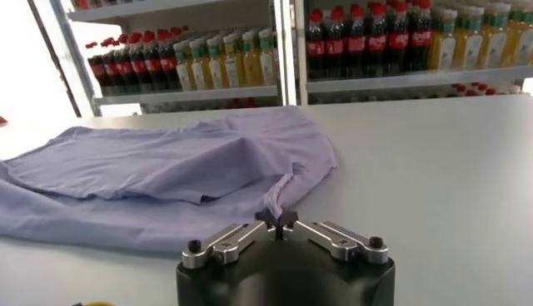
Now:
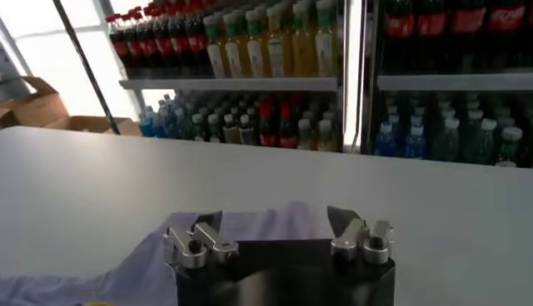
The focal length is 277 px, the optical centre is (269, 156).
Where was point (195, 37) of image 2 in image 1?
[166, 59]
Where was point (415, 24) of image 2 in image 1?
[324, 47]
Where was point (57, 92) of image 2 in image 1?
[7, 121]
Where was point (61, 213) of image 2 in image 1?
[110, 144]
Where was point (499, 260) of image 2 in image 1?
[340, 126]
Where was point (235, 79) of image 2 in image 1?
[198, 91]
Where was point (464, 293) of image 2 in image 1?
[323, 134]
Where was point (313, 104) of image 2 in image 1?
hidden
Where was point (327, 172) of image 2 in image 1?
[268, 113]
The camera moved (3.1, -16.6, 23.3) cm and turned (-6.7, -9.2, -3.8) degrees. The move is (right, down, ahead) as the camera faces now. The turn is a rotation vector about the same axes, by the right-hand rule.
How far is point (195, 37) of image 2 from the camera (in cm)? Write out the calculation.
Same point in image 1: (166, 59)
Lens distortion: small
Without the rotation = (166, 59) rotated by (6.7, 9.2, 3.8) degrees = (218, 21)
Disparity in x = 218 - 195 = 23 px
Pixels from centre = 218 - 269 = -51 px
Depth = (focal length * move right - pixels from centre * move ahead) / disparity = (277 * 3.1 - (-51) * 23.3) / 23 = (858.7 - (-1188.3)) / 23 = 2047 / 23 = 89.0 cm
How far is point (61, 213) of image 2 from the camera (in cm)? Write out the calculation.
Same point in image 1: (110, 144)
Lens distortion: small
Without the rotation = (110, 144) rotated by (6.7, 9.2, 3.8) degrees = (165, 105)
Disparity in y = 105 - 213 = -108 px
Pixels from centre = 105 - 156 = -51 px
Depth = (focal length * move down - pixels from centre * move ahead) / disparity = (277 * (-16.6) - (-51) * 23.3) / (-108) = (-4598.2 - (-1188.3)) / (-108) = -3409.9 / (-108) = 31.6 cm
